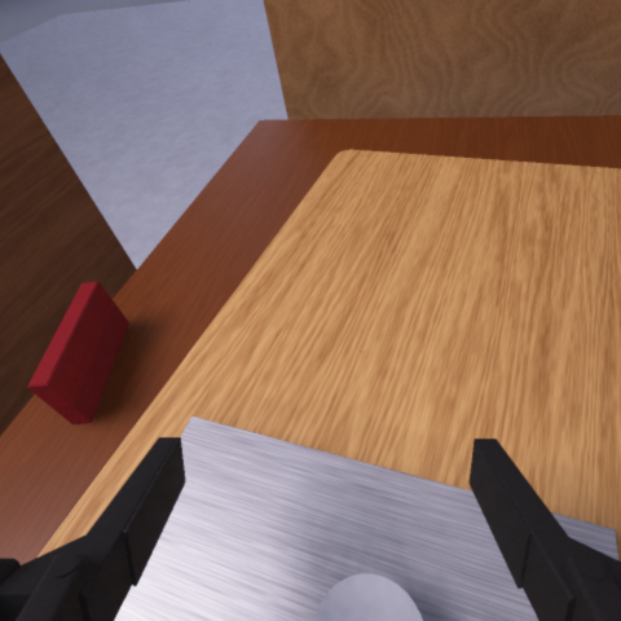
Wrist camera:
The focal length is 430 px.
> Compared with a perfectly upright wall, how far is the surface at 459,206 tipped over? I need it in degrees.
90°
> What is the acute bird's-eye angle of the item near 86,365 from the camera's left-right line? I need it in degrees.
90°
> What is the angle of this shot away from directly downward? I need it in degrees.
43°
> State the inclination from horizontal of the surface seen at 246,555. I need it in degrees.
0°
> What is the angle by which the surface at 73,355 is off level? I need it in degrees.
90°
